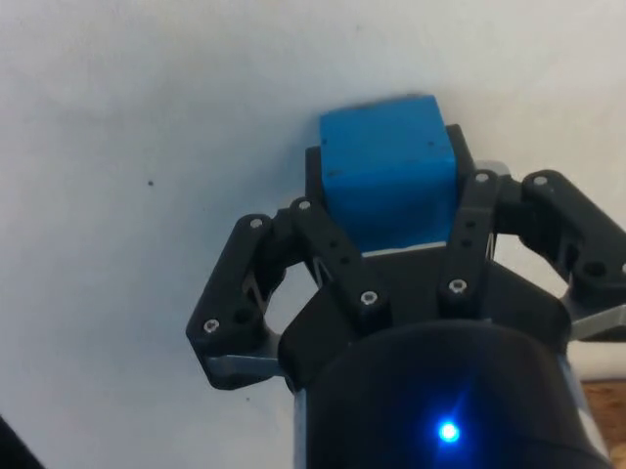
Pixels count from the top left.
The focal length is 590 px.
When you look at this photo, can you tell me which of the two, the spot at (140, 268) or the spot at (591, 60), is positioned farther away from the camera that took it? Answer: the spot at (140, 268)
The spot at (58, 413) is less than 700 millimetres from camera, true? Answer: yep
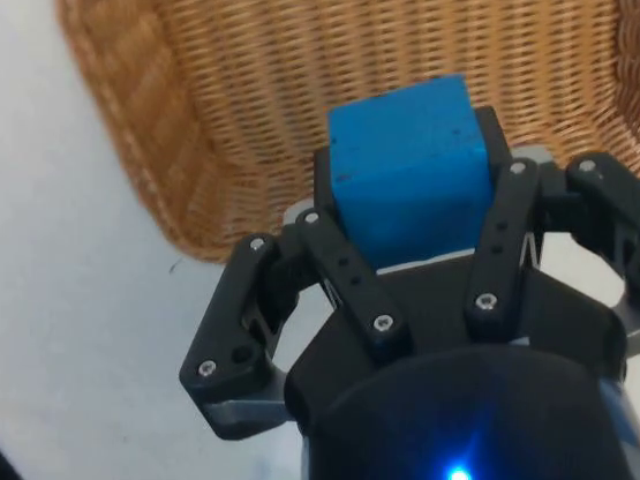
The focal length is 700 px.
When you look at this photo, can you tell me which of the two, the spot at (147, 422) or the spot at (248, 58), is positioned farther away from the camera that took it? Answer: the spot at (147, 422)
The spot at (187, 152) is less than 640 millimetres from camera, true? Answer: yep
